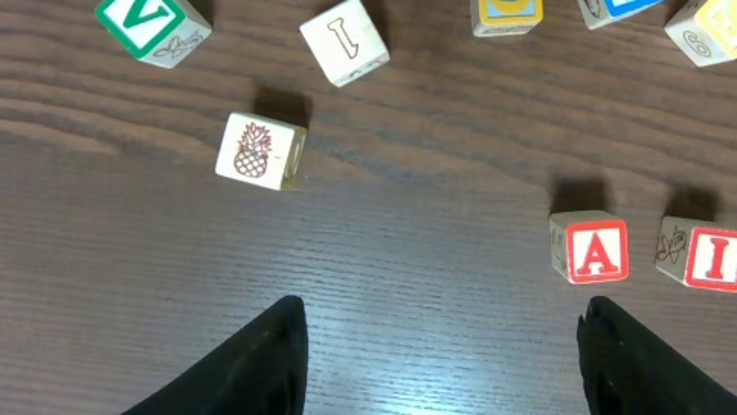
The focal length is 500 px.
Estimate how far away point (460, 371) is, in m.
0.266
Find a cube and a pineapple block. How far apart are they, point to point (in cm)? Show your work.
Cube: pixel (147, 12), depth: about 21.9 cm
Pineapple block: pixel (258, 159), depth: about 22.5 cm
Gap in the image plane: about 8.1 cm
Depth gap = 22.5 - 21.9 = 0.6 cm
Distance = sqrt(gap in the image plane^2 + depth gap^2) = sqrt(8.1^2 + 0.6^2) = 8.1 cm
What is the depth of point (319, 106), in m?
0.255
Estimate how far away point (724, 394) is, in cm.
6.1
